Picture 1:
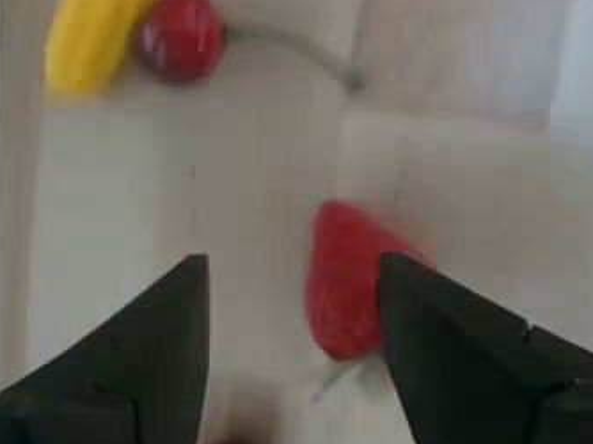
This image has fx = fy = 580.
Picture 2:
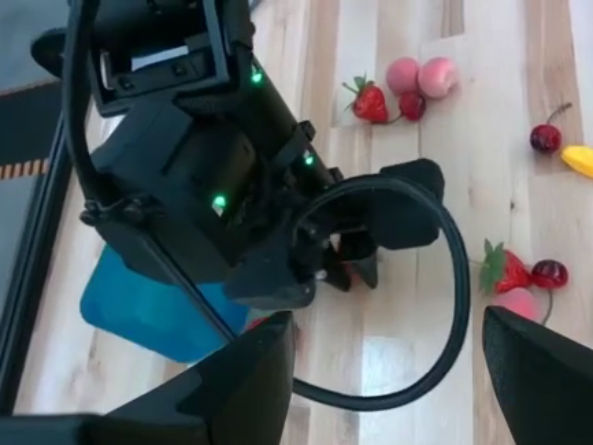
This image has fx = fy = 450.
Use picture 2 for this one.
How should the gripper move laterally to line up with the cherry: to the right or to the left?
right

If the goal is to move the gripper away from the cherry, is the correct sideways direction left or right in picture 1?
right

